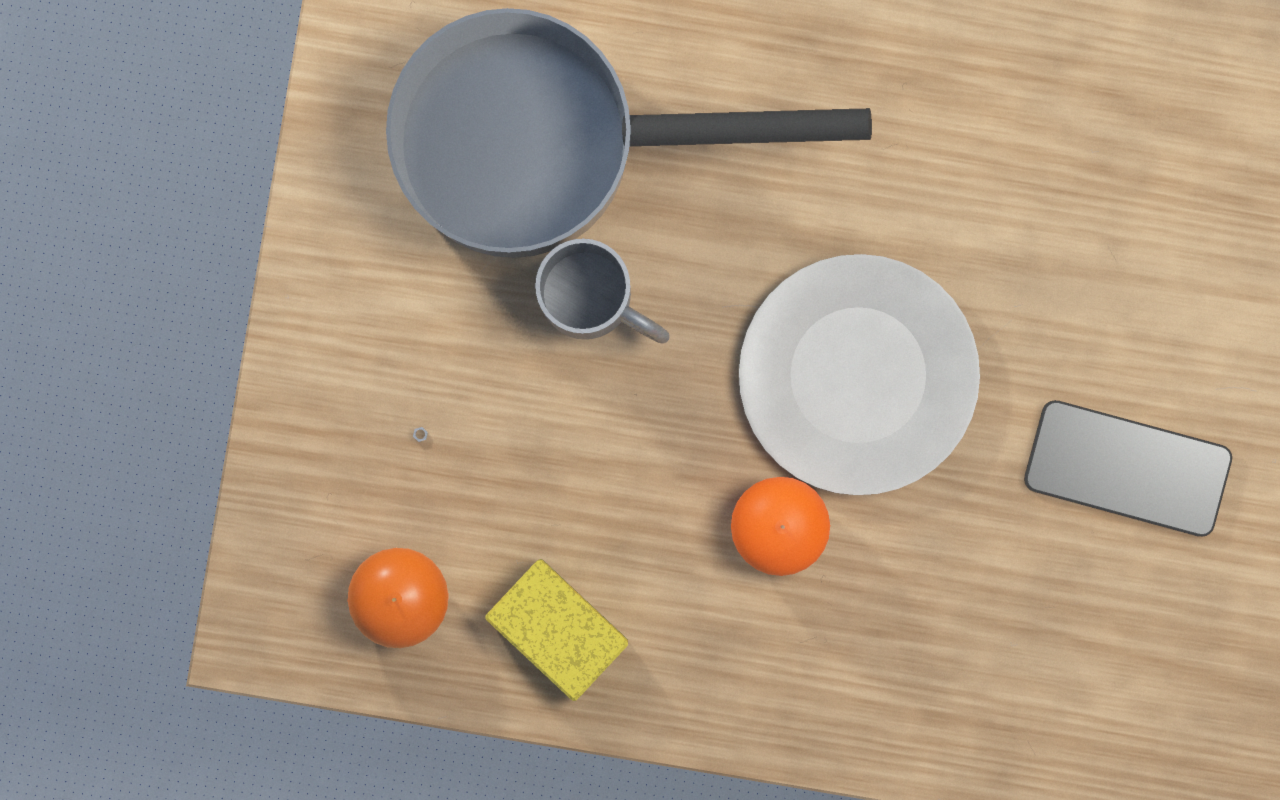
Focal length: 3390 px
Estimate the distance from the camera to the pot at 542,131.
~245 cm
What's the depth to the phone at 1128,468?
~244 cm
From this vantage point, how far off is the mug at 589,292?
~244 cm
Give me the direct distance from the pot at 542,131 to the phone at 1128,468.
~49 cm
